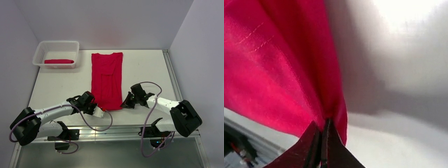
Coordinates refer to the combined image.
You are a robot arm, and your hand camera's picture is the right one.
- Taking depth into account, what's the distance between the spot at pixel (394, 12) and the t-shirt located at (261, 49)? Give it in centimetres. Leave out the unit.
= 7.8
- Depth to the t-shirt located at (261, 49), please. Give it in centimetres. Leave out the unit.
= 14.7
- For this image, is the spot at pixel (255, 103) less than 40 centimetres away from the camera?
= Yes
